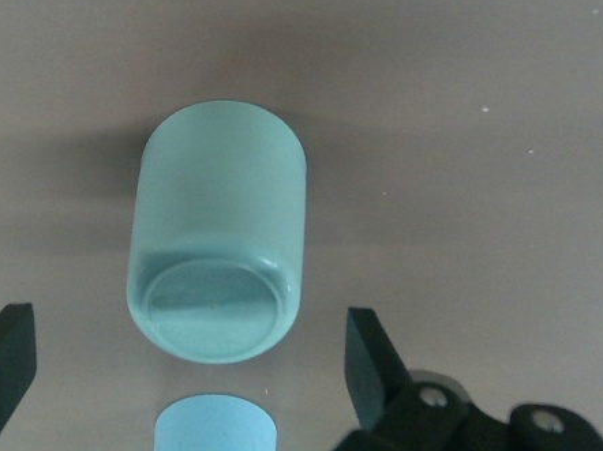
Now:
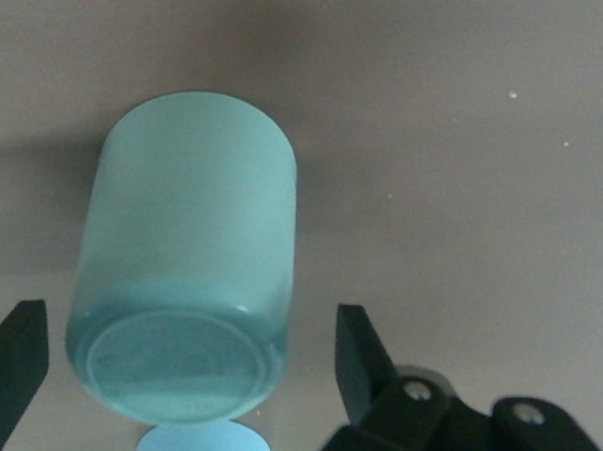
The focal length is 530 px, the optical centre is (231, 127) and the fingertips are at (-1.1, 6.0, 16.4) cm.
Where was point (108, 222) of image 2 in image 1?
[157, 198]
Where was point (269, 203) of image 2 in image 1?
[285, 187]
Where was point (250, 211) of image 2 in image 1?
[270, 191]
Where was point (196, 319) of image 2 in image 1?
[229, 266]
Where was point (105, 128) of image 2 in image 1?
[149, 129]
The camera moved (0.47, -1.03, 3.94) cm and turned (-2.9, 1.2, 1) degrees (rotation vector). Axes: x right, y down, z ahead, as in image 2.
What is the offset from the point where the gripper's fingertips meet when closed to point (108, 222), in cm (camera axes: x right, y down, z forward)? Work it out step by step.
In image 1: (157, 198)
Lens distortion: small
With the camera's turn undone = (157, 198) rotated by (2.9, -1.2, -1) degrees = (147, 172)
Shift in y = 172 - 222 = -50 px
Pixels from centre = 172 - 127 = 45 px
Depth = (focal length * move down - pixels from centre * move ahead) / shift = (530 * (-1.03) - 45 * 3.94) / (-50) = (-545.9 - 177.3) / (-50) = -723.2 / (-50) = 14.5 cm
Right of the camera = (x - centre x) * depth / focal length = (108 - 231) * 14.5 / 530 = -3.4 cm
Down from the camera = (y - centre y) * depth / focal length = (222 - 127) * 14.5 / 530 = 2.6 cm
Offset = (right, down, depth) - fingertips = (-3.4, 2.6, 14.5) - (-1.1, 6.0, 16.4) = (-2.3, -3.4, -1.9) cm
Between the fingers? no
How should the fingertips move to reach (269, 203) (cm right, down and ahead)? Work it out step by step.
In image 1: (285, 187)
Lens distortion: small
With the camera's turn undone = (285, 187) rotated by (2.9, -1.2, -1) degrees = (274, 159)
Shift in y = 159 - 203 = -44 px
Pixels from centre = 159 - 127 = 32 px
Depth = (focal length * move down - pixels from centre * move ahead) / shift = (530 * (-1.03) - 32 * 3.94) / (-44) = (-545.9 - 126.08) / (-44) = -671.98 / (-44) = 15.3 cm
Right of the camera = (x - centre x) * depth / focal length = (269 - 231) * 15.3 / 530 = 1.1 cm
Down from the camera = (y - centre y) * depth / focal length = (203 - 127) * 15.3 / 530 = 2.2 cm
Offset = (right, down, depth) - fingertips = (1.1, 2.2, 15.3) - (-1.1, 6.0, 16.4) = (2.2, -3.8, -1.1) cm
Between the fingers? no
